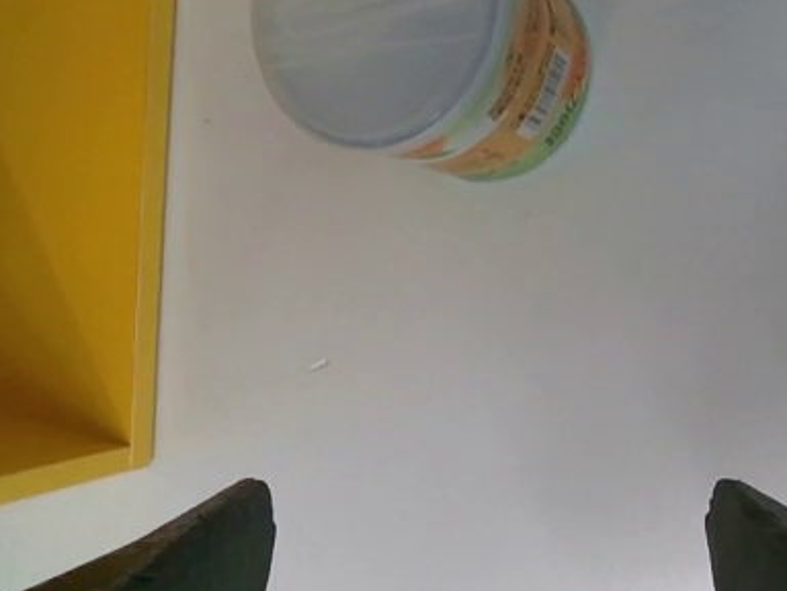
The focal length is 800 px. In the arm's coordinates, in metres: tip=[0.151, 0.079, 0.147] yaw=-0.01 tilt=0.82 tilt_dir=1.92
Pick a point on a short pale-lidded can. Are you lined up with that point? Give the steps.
Short pale-lidded can: pixel (402, 37)
Where the gripper would land if lowered straight down: (633, 400)
Gap right in the picture: about -0.046 m
Gap up in the picture: about 0.103 m
Picture right, in the arm's axes = (cos(yaw), sin(yaw)) = (cos(-0.01), sin(-0.01)) = (1.000, -0.010)
Picture up, in the arm's axes = (-sin(yaw), cos(yaw)) = (0.010, 1.000)
Move = gap right * picture right + gap up * picture up = -0.046 * (1.000, -0.010) + 0.103 * (0.010, 1.000) = (-0.045, 0.103) m
Goal = tip + move = (0.151, 0.079) + (-0.045, 0.103) = (0.106, 0.182) m
Distance to move = sqrt((-0.045)^2 + 0.103^2) = 0.112 m
Lined up (within 0.02 m)? 0.112 >= 0.02, so no
